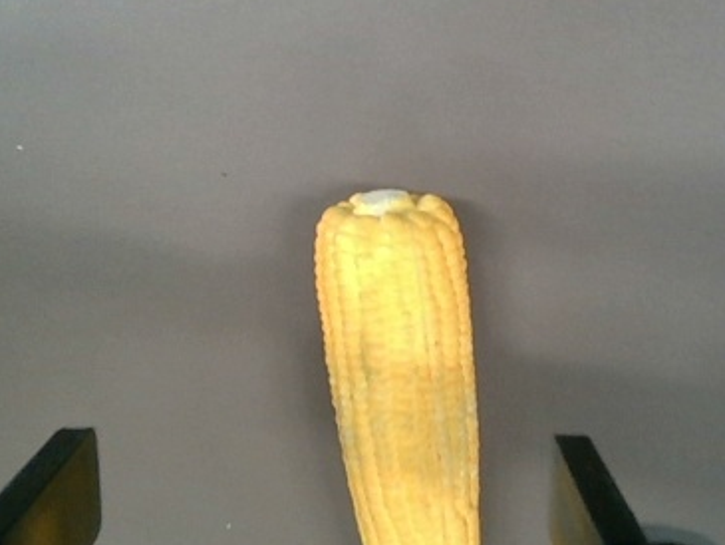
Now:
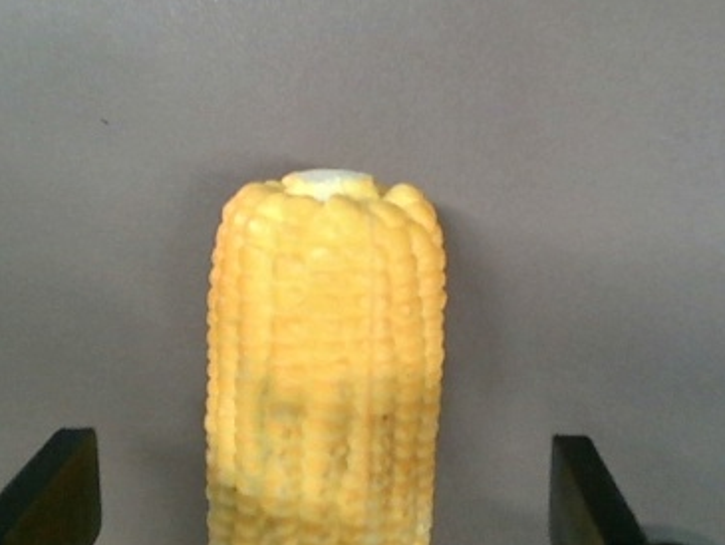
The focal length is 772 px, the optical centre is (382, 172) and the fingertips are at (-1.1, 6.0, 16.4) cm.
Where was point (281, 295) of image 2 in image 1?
[362, 279]
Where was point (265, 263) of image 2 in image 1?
[350, 260]
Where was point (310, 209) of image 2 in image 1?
[372, 224]
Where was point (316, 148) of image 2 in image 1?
[369, 171]
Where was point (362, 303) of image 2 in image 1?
[412, 278]
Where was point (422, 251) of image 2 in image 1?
[445, 237]
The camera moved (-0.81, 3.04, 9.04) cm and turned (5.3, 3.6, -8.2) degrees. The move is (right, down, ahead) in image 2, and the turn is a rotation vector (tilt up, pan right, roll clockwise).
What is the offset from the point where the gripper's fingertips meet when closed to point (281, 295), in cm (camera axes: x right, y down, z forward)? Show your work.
Same point in image 1: (362, 279)
Lens distortion: small
With the camera's turn undone = (362, 279) rotated by (-5.3, -3.6, 8.2) degrees = (292, 346)
Disparity in y = 346 - 295 = 51 px
Pixels from centre = 346 - 172 = 174 px
Depth = (focal length × move down - pixels from centre × move ahead) / disparity = (772 × 3.04 - 174 × 9.04) / 51 = (2346.88 - 1572.96) / 51 = 773.92 / 51 = 15.2 cm
Right of the camera = (x - centre x) × depth / focal length = (281 - 382) × 15.2 / 772 = -2.0 cm
Down from the camera = (y - centre y) × depth / focal length = (295 - 172) × 15.2 / 772 = 2.4 cm
From the fingertips = (right, down, depth) - fingertips = (-2.0, 2.4, 15.2) - (-1.1, 6.0, 16.4) = (-0.9, -3.6, -1.2) cm
Between the fingers? no
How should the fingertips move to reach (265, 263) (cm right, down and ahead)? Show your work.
Same point in image 1: (350, 260)
Lens distortion: small
With the camera's turn undone = (350, 260) rotated by (-5.3, -3.6, 8.2) degrees = (283, 325)
Disparity in y = 325 - 263 = 62 px
Pixels from centre = 325 - 172 = 153 px
Depth = (focal length × move down - pixels from centre × move ahead) / disparity = (772 × 3.04 - 153 × 9.04) / 62 = (2346.88 - 1383.12) / 62 = 963.76 / 62 = 15.5 cm
Right of the camera = (x - centre x) × depth / focal length = (265 - 382) × 15.5 / 772 = -2.3 cm
Down from the camera = (y - centre y) × depth / focal length = (263 - 172) × 15.5 / 772 = 1.8 cm
From the fingertips = (right, down, depth) - fingertips = (-2.3, 1.8, 15.5) - (-1.1, 6.0, 16.4) = (-1.2, -4.2, -0.9) cm
Between the fingers? no
